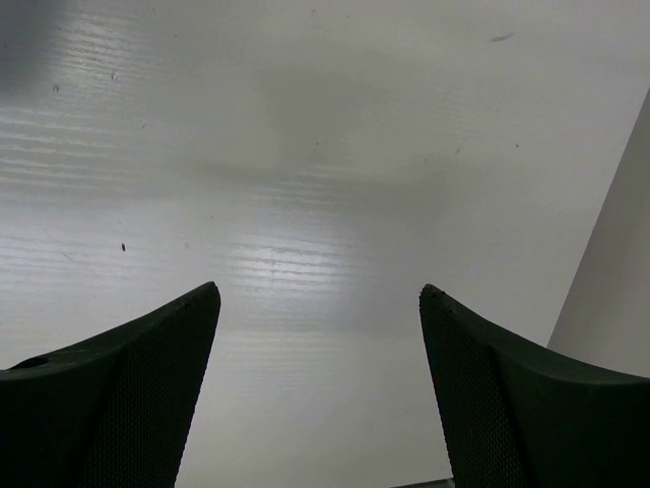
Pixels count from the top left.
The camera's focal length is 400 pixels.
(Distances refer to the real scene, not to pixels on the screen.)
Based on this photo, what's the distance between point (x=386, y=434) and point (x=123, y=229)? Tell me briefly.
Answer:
The straight-line distance between point (x=386, y=434) and point (x=123, y=229) is 22.2 cm.
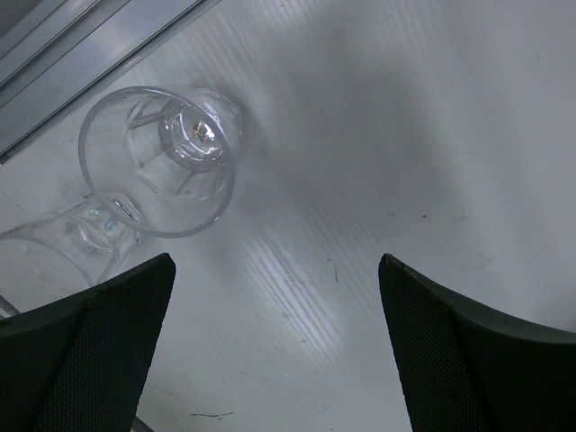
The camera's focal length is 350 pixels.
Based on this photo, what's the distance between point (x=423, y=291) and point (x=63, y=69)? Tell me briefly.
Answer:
The straight-line distance between point (x=423, y=291) and point (x=63, y=69) is 23.2 cm.
